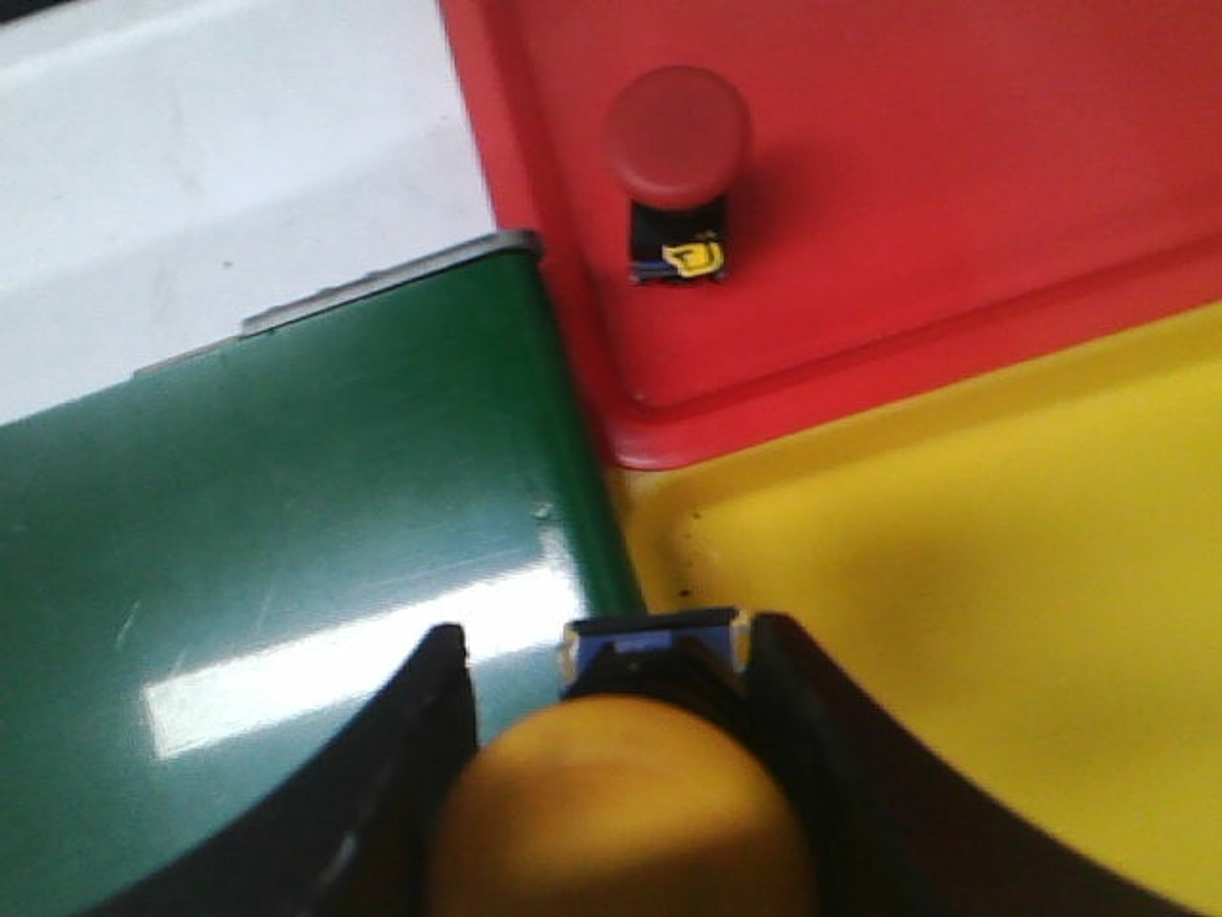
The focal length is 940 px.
1. Which way should the camera pan to bring the red tray near (978,190) to the centre of the view, left or right?
A: left
B: right
B: right
2. To drag the red tray near (978,190) toward the centre of the photo, which way should it be pulled, right or left?
A: left
B: right
A: left
